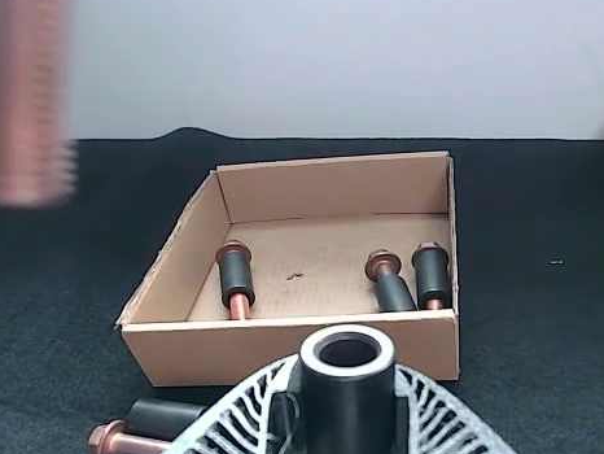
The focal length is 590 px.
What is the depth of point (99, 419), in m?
0.295
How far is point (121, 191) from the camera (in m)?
0.482
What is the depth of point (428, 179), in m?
0.370
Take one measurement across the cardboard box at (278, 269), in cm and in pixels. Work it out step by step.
True span ≈ 16.2 cm
Opposite edges: (147, 272), (455, 265)
Span in pixels = sqrt((455 - 147)^2 + (272 - 265)^2) = 308 px
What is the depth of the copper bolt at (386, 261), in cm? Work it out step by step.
True span ≈ 2.0 cm
Opposite edges: (365, 269), (398, 257)
Span in pixels = sqrt((398 - 365)^2 + (269 - 257)^2) = 35 px
Distance from the camera = focal length * true span / span in pixels = 590 * 2.0 / 35 = 33.7 cm
